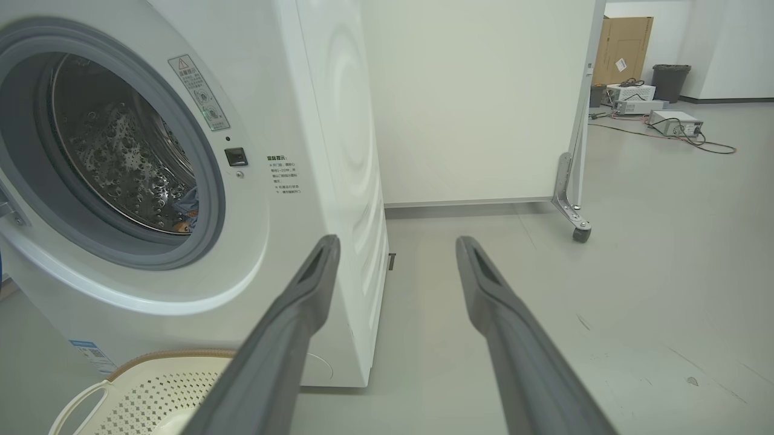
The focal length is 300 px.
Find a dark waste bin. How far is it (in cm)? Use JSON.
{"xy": [670, 81], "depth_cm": 217.2}
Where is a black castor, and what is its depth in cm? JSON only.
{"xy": [580, 232], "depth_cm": 87.1}
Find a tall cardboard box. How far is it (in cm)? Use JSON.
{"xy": [623, 48], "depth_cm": 222.5}
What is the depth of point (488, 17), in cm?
73.4
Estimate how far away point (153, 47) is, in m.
0.286
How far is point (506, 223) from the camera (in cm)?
101.0
